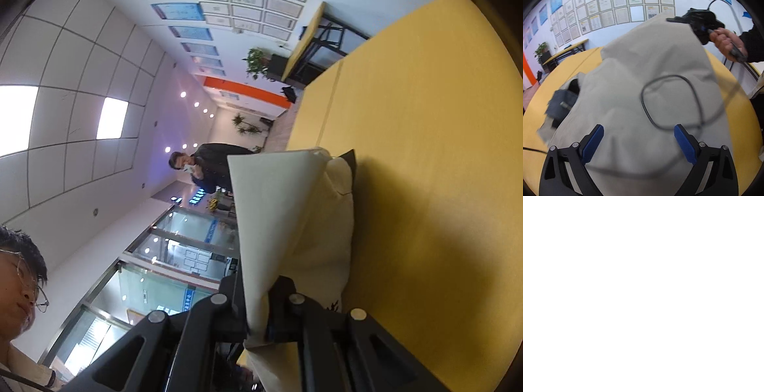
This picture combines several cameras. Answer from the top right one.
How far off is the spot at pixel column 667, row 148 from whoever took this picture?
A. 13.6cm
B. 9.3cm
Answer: A
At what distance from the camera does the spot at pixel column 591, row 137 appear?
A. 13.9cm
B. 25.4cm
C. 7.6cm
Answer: C
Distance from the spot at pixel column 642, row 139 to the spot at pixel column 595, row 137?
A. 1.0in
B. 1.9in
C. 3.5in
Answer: C
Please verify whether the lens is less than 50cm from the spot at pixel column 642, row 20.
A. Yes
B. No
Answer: B
